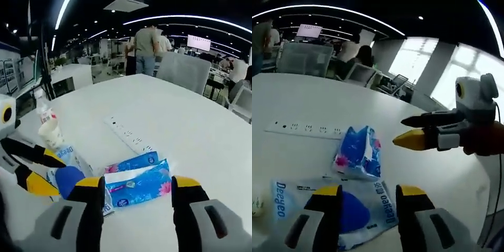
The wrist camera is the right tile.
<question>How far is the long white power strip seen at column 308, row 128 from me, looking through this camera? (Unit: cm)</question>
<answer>26.8</answer>
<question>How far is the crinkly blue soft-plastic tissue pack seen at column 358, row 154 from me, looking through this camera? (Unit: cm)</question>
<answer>22.7</answer>
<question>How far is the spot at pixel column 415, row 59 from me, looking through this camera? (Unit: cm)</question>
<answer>319.7</answer>
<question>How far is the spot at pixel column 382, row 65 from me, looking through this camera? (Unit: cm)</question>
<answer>472.5</answer>
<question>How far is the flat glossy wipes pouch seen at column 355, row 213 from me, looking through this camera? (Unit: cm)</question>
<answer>14.0</answer>
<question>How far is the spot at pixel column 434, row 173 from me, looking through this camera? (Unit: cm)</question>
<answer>32.6</answer>
